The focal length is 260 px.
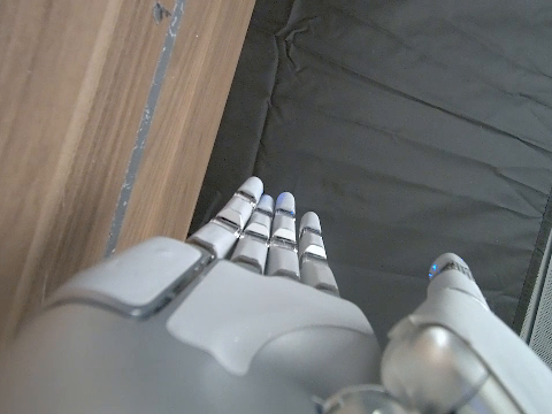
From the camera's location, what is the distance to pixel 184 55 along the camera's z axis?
30.4cm

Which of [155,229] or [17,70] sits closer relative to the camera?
[17,70]

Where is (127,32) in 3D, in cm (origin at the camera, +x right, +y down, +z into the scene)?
(-10.5, -11.6, 20.6)

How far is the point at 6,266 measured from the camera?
0.165 meters

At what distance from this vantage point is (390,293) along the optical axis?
56.7 cm

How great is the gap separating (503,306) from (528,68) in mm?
556

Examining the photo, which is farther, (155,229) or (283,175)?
(283,175)

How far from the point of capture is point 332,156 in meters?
0.547

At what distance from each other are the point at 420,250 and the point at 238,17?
1.871 ft

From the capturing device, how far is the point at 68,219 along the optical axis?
20.1 cm

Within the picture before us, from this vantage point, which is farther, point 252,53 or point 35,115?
point 252,53

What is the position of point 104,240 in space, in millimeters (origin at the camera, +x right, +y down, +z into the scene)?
(-152, 29, 253)

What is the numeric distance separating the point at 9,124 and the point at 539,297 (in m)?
1.704

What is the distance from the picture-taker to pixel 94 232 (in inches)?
9.27

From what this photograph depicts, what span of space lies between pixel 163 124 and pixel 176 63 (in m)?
0.060

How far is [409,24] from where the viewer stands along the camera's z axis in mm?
546

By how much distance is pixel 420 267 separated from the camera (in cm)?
56.7

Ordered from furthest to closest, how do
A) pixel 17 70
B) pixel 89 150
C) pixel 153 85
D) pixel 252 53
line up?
pixel 252 53 > pixel 153 85 > pixel 89 150 > pixel 17 70

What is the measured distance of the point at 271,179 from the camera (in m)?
0.544

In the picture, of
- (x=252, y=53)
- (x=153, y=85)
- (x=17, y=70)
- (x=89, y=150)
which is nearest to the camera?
(x=17, y=70)

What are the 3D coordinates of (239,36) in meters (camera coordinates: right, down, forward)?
(-0.061, -0.286, 0.487)

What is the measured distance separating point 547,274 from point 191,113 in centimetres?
159.5

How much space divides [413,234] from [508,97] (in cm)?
39.0
